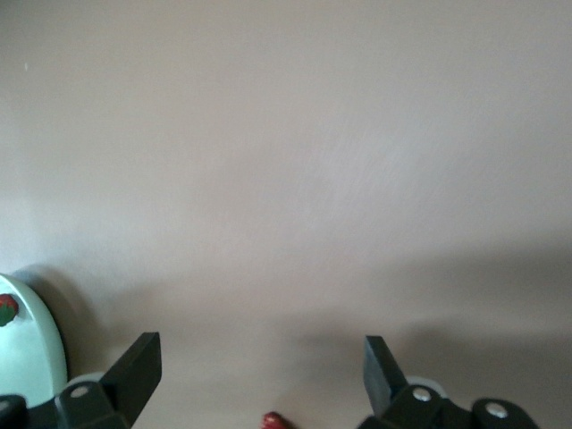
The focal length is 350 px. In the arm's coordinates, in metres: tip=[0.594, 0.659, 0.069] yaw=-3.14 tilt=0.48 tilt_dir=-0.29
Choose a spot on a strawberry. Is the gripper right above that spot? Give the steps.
Strawberry: at (9, 306)
Where the gripper would land: (319, 307)
Gap right in the picture ≈ -0.335 m
Gap up in the picture ≈ -0.027 m
Picture right, in the arm's axes = (cos(yaw), sin(yaw)) = (cos(-3.14), sin(-3.14)) = (-1.000, -0.002)
Picture up, in the arm's axes = (-sin(yaw), cos(yaw)) = (0.002, -1.000)
Move = gap right × picture right + gap up × picture up = -0.335 × (-1.000, -0.002) + (-0.027) × (0.002, -1.000) = (0.335, 0.028) m
Goal = tip + move = (0.594, 0.659) + (0.335, 0.028) = (0.929, 0.687) m
Length of the move = √(0.335² + 0.028²) = 0.336 m
Lined up (within 0.02 m)? 0.336 ≥ 0.02, so no
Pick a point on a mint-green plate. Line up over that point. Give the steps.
Mint-green plate: at (32, 357)
Where the gripper would land: (319, 307)
Gap right in the picture ≈ -0.319 m
Gap up in the picture ≈ -0.082 m
Picture right, in the arm's axes = (cos(yaw), sin(yaw)) = (cos(-3.14), sin(-3.14)) = (-1.000, -0.002)
Picture up, in the arm's axes = (-sin(yaw), cos(yaw)) = (0.002, -1.000)
Move = gap right × picture right + gap up × picture up = -0.319 × (-1.000, -0.002) + (-0.082) × (0.002, -1.000) = (0.319, 0.083) m
Goal = tip + move = (0.594, 0.659) + (0.319, 0.083) = (0.913, 0.742) m
Length of the move = √(0.319² + 0.083²) = 0.330 m
Lined up to begin with (within 0.02 m)? 0.330 ≥ 0.02, so no
